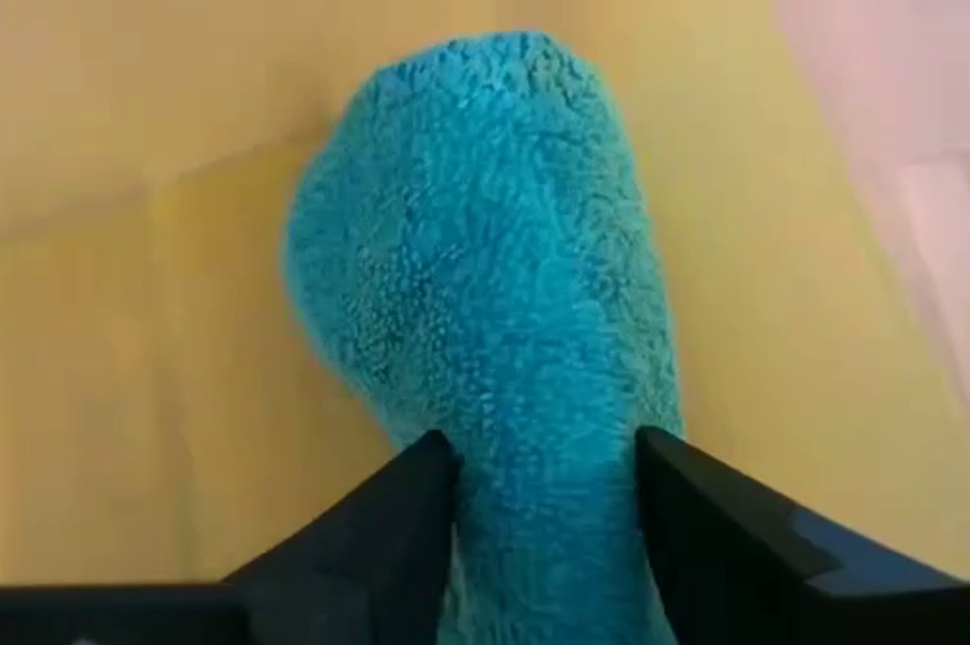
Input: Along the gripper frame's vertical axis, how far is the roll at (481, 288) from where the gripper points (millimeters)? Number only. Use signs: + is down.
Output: -29
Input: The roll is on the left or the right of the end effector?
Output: left
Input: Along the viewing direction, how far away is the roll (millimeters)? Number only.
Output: 103
